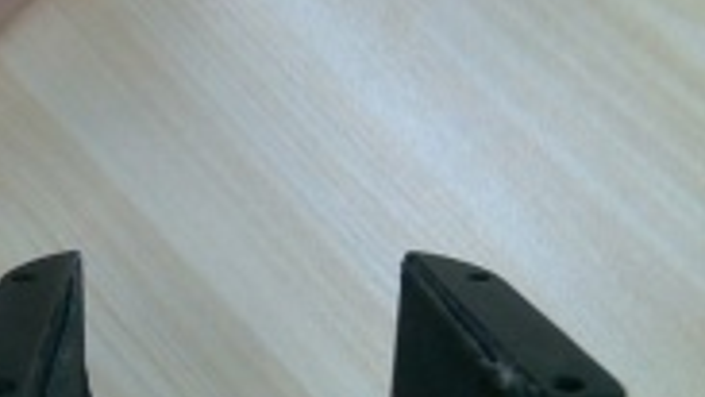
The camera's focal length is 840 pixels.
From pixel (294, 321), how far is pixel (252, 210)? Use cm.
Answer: 3 cm
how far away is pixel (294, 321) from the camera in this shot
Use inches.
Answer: 8 in
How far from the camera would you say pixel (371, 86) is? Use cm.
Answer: 22 cm
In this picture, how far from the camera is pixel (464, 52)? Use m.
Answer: 0.22 m
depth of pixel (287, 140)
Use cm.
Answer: 21 cm
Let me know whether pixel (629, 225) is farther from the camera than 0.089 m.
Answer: yes
